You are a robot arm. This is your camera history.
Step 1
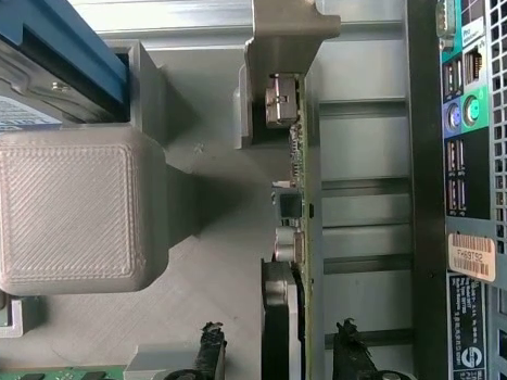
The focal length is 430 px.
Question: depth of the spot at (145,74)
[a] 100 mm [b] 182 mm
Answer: [b] 182 mm

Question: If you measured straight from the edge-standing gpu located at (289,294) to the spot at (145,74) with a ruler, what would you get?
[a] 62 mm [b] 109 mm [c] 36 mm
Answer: [b] 109 mm

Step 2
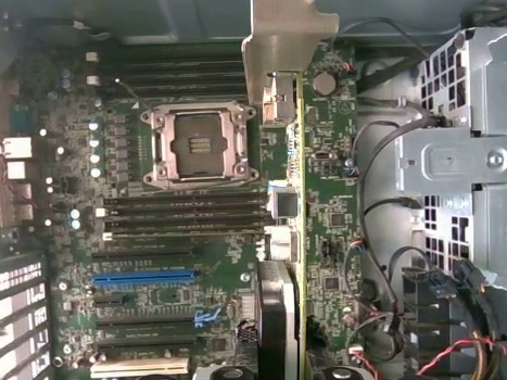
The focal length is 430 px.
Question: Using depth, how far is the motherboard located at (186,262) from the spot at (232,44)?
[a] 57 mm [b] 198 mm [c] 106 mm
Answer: [b] 198 mm

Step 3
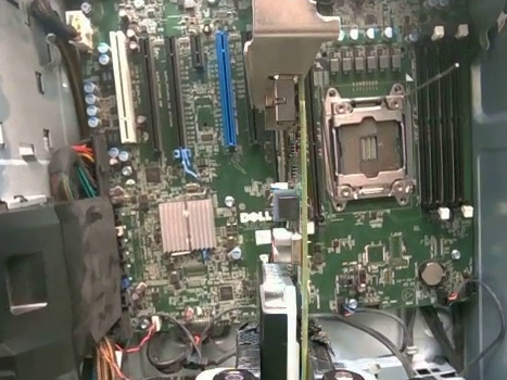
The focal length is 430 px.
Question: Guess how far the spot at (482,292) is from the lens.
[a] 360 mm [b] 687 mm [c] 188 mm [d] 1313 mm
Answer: [a] 360 mm

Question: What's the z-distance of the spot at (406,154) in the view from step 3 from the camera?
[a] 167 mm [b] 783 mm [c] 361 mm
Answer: [c] 361 mm

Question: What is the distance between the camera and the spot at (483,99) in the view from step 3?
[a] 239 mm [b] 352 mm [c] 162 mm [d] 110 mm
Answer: [b] 352 mm

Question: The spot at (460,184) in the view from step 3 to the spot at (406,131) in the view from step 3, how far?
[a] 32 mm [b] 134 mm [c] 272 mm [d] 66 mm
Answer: [d] 66 mm

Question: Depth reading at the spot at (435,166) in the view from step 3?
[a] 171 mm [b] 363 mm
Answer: [b] 363 mm

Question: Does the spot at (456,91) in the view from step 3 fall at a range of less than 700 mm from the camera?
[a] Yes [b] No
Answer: [a] Yes

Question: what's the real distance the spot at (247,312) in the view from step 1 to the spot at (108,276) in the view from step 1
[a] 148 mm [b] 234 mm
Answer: [a] 148 mm

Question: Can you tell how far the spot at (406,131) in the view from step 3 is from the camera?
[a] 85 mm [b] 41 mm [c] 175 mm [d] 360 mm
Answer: [d] 360 mm

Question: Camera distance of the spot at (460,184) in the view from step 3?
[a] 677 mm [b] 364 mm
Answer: [b] 364 mm

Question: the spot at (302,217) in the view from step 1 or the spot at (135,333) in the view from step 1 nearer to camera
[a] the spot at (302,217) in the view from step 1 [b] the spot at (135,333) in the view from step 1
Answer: [a] the spot at (302,217) in the view from step 1

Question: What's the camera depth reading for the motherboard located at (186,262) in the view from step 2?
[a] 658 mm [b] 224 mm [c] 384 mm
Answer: [c] 384 mm

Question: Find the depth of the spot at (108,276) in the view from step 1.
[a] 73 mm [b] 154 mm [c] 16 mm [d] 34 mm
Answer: [a] 73 mm

